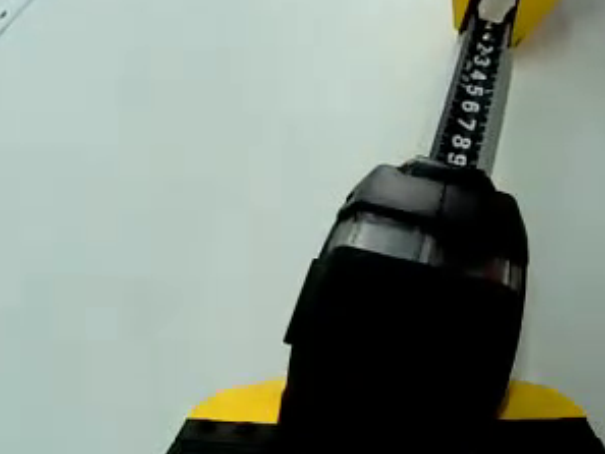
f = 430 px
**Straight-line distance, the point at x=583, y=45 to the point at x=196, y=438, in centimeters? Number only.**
27.3

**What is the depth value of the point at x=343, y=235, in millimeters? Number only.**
76

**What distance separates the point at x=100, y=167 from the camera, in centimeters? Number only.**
21.5

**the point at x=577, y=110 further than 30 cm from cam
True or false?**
false

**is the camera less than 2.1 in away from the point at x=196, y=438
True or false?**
false

